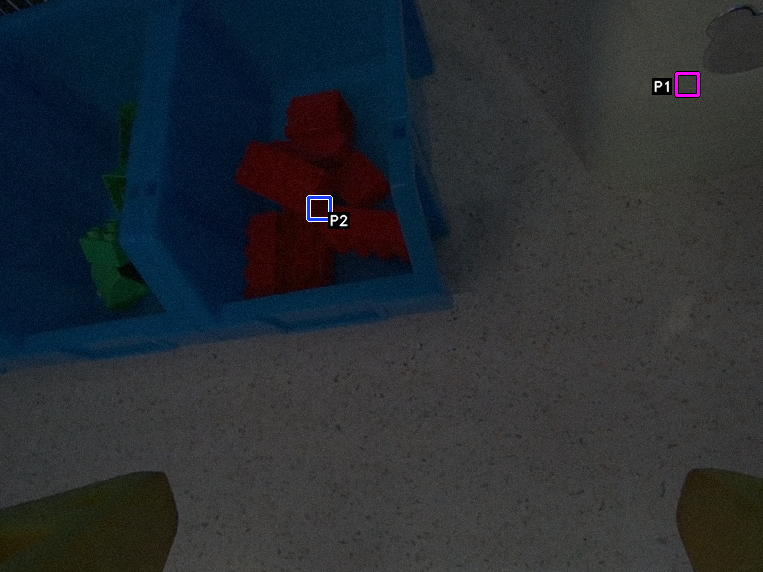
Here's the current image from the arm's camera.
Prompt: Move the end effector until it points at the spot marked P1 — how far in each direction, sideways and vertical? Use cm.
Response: right 12.2cm, up 6.2cm

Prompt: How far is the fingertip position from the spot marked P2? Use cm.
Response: ~27.1cm

